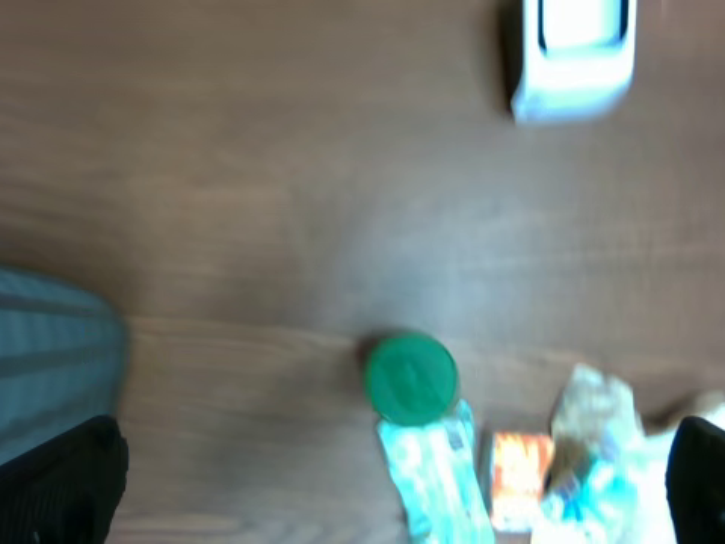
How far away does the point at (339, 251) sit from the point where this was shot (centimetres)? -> ~43.3 centimetres
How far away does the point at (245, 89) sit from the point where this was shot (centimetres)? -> ~44.4 centimetres
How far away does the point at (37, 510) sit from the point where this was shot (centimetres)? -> ~7.5 centimetres
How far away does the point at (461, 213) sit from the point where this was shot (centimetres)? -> ~43.7 centimetres
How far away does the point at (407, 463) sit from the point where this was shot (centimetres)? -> ~39.6 centimetres
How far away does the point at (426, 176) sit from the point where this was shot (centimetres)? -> ~43.9 centimetres
